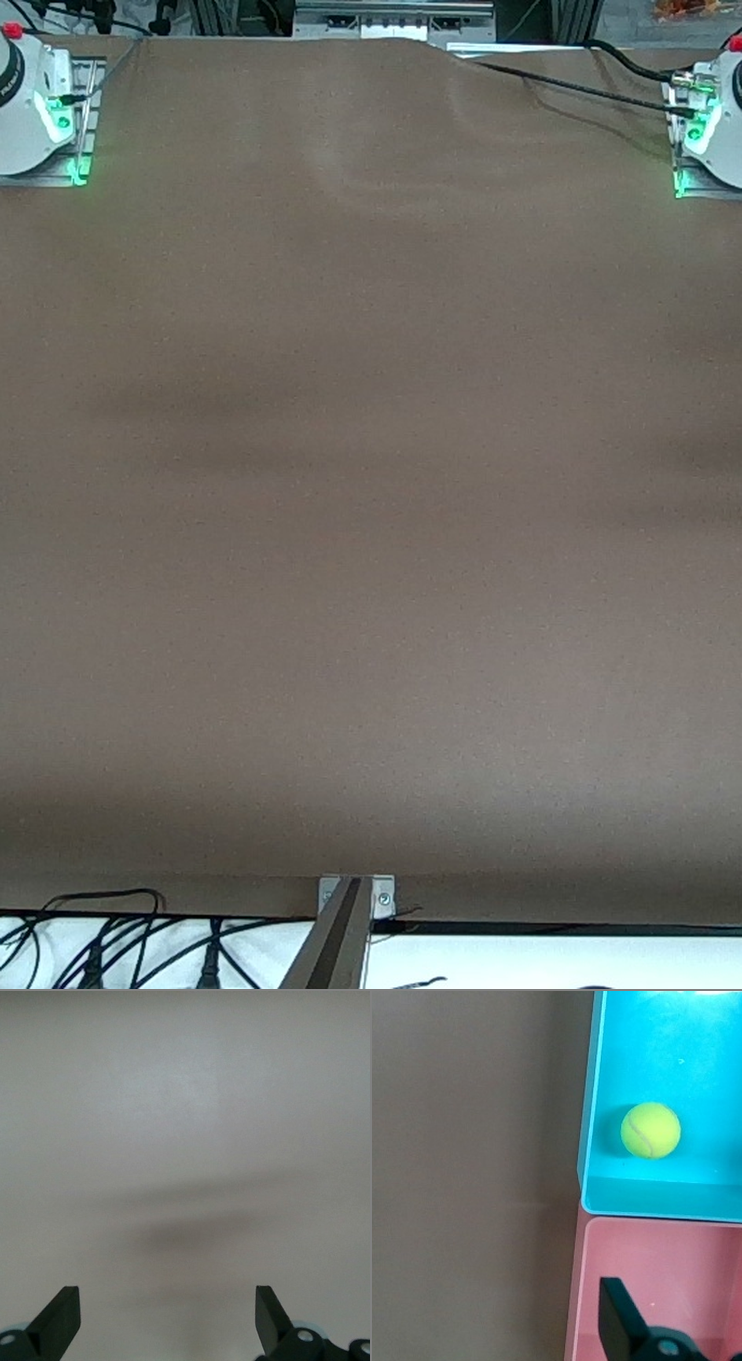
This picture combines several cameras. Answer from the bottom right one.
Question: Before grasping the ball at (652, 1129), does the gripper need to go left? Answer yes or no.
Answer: no

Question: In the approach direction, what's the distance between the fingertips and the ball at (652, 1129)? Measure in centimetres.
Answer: ~29.8 centimetres

